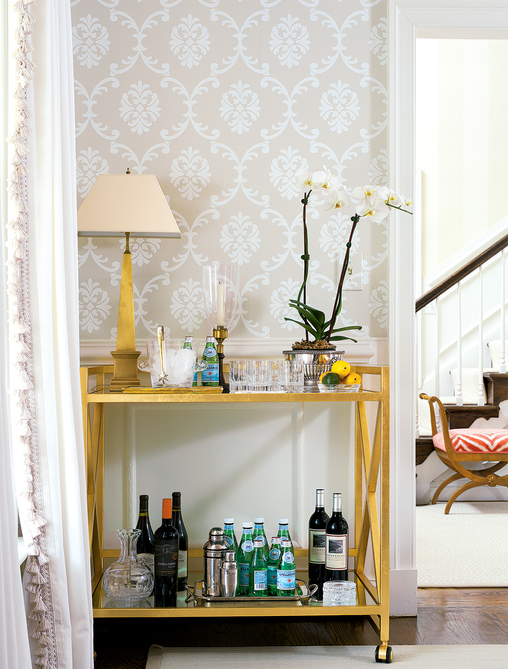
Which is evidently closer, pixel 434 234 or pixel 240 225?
pixel 240 225

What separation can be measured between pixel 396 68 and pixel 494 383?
2.29m

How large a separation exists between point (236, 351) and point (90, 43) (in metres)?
1.24

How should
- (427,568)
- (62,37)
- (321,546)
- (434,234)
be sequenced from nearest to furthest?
(62,37), (321,546), (427,568), (434,234)

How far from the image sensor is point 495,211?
455cm

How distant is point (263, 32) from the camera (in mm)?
1976

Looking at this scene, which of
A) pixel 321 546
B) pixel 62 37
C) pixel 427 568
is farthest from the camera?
pixel 427 568

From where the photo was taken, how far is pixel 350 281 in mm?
2000

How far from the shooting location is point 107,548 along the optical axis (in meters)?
1.94

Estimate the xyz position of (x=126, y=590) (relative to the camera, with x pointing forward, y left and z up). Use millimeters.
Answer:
(1633, 389, -780)

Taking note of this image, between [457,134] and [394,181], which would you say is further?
[457,134]

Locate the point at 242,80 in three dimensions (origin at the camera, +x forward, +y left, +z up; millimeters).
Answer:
(1974, 41, 937)

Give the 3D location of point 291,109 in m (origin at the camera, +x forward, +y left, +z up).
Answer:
(1.99, -0.14, 0.83)

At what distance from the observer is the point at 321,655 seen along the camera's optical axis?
1644 millimetres

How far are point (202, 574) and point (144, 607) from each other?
35 centimetres

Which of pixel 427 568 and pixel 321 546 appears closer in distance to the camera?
pixel 321 546

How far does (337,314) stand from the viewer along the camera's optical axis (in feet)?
5.89

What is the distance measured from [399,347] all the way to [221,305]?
712mm

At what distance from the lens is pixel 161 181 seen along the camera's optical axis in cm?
197

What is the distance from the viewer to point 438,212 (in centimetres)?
457

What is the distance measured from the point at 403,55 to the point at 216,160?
2.60ft

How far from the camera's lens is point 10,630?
2.95 ft

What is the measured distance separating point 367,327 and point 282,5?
1.23m
